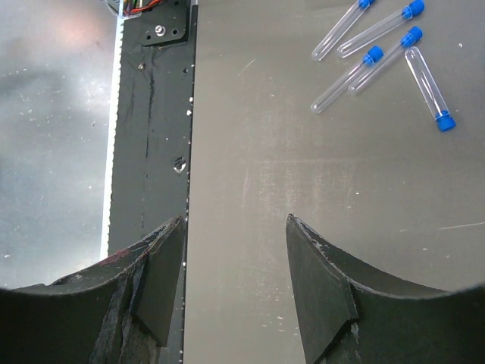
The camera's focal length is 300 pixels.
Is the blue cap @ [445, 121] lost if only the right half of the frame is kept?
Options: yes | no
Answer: no
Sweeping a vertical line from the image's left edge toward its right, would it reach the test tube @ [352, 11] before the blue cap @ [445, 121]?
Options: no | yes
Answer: yes
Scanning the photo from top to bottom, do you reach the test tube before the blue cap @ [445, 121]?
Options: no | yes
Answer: yes
